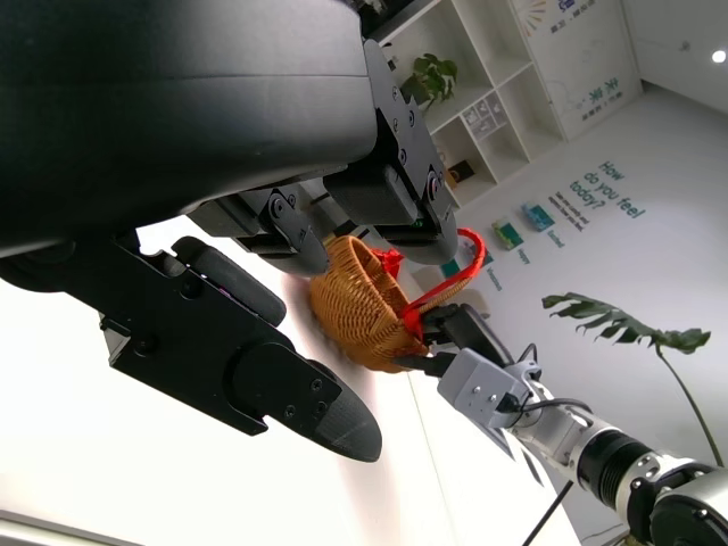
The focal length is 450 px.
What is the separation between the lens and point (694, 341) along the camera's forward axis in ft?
5.560

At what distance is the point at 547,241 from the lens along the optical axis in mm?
3343

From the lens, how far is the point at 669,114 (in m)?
3.378

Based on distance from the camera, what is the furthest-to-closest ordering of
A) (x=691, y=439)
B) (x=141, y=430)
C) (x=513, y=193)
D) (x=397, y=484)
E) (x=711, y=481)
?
(x=513, y=193), (x=691, y=439), (x=397, y=484), (x=711, y=481), (x=141, y=430)

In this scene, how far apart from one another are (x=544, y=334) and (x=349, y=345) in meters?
2.709

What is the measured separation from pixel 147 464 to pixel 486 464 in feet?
2.311

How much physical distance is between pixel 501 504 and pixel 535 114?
12.268ft

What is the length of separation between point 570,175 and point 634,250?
2.966ft

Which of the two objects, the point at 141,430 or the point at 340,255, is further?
the point at 340,255

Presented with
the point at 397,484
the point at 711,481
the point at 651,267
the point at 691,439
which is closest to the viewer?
the point at 711,481

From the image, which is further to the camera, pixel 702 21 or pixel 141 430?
pixel 702 21

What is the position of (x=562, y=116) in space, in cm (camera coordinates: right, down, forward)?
(157.5, -128.4, 367.4)

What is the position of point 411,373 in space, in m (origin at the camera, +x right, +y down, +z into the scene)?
(0.068, 0.169, 0.756)

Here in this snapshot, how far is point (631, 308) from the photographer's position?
107.80 inches

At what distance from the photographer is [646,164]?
127.78 inches

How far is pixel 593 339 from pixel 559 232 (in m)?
0.911

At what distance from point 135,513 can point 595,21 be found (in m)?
4.106

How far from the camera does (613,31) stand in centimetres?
339.7

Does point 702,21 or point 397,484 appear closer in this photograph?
point 397,484

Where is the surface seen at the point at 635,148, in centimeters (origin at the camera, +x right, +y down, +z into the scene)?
(199.8, -94.1, 337.2)

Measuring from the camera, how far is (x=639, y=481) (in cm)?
39.1

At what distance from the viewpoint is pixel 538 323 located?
3022 mm

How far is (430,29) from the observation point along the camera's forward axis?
344.2 centimetres
